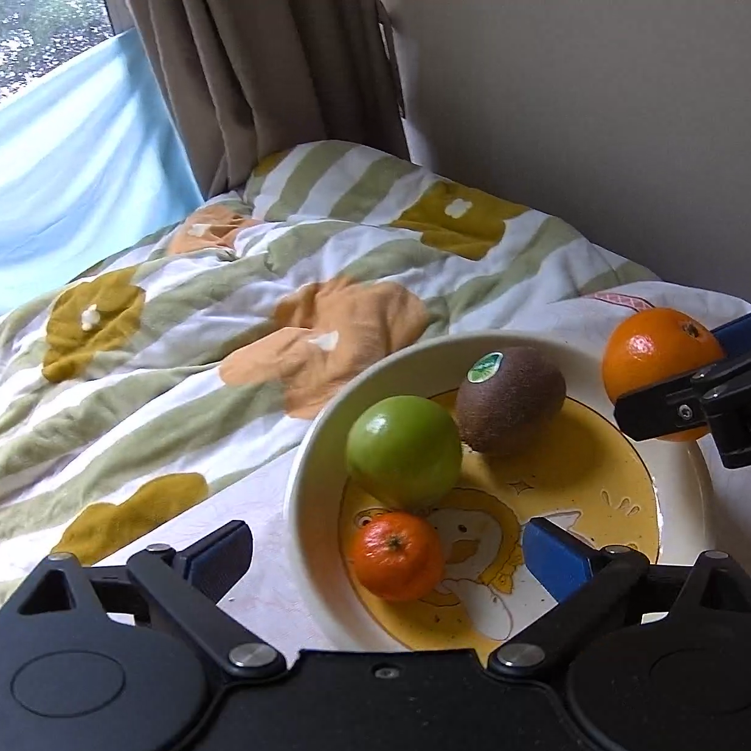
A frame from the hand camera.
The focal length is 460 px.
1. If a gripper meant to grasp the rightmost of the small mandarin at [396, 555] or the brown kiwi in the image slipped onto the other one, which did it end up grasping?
the small mandarin
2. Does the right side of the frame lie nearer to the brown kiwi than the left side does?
yes
